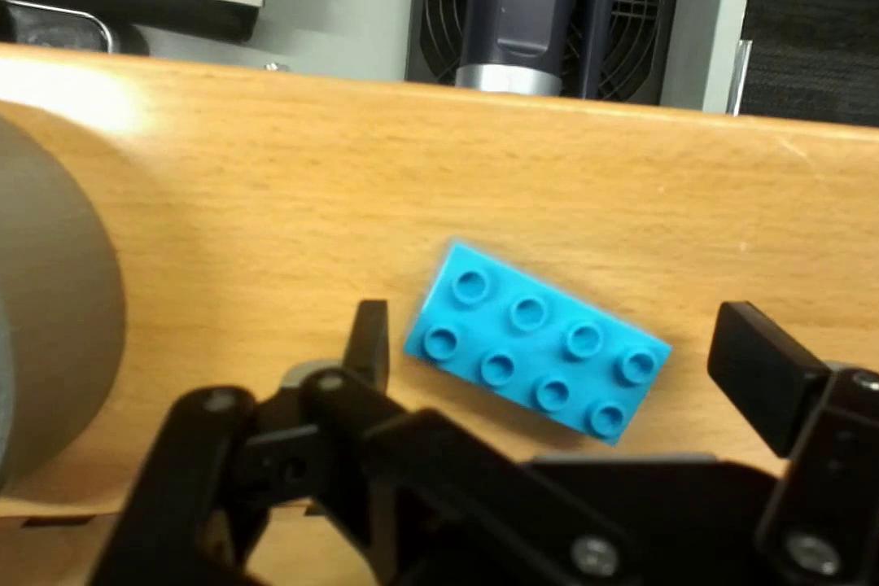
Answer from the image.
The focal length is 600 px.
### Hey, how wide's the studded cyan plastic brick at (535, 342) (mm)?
33

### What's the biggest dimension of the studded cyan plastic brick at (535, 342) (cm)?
6.7

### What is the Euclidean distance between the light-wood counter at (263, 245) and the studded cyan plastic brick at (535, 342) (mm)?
80

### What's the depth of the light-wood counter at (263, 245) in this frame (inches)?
6.5

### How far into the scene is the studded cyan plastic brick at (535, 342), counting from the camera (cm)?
16.4

